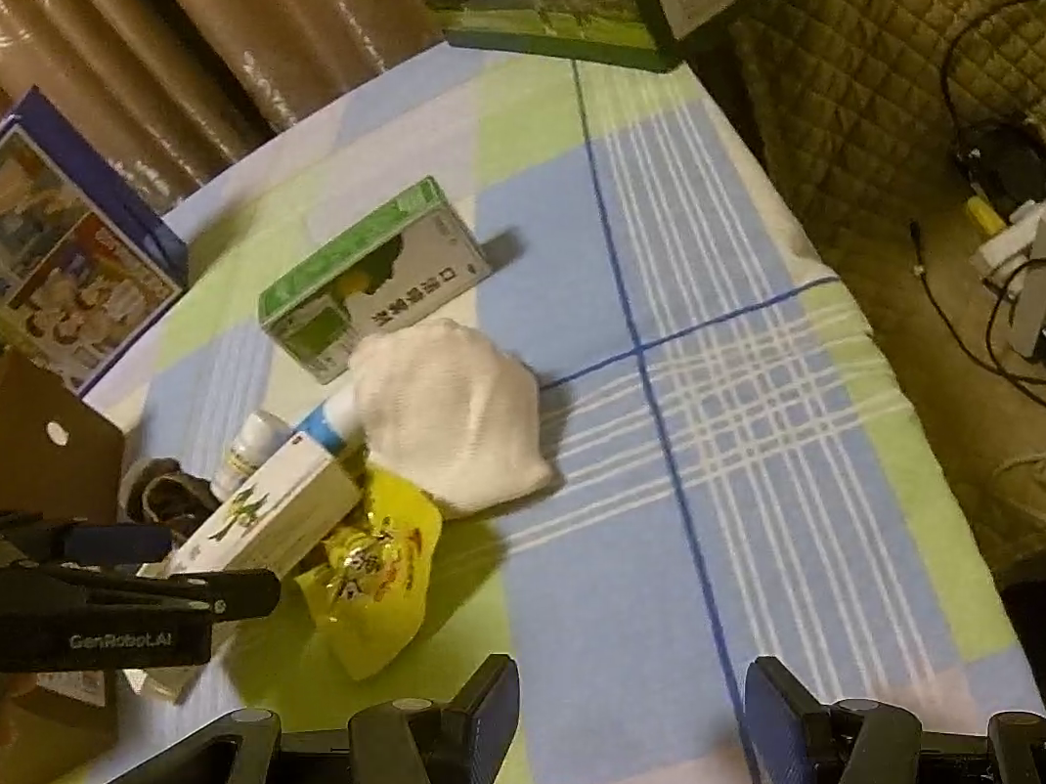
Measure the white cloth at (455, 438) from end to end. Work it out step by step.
Real size: about 8.0 cm
Edges: (430, 318), (472, 513)
Size in the image = sqrt((472 - 430)^2 + (513 - 318)^2) = 199 px
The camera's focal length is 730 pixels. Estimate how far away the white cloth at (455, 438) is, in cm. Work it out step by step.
Distance from the camera = focal length * real size / size in the image = 730 * 8.0 / 199 = 29.3 cm
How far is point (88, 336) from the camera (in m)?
0.47
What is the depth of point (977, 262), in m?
0.62
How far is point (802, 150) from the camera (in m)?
0.63
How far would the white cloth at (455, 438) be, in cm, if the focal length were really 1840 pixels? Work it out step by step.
Distance from the camera = focal length * real size / size in the image = 1840 * 8.0 / 199 = 74.0 cm
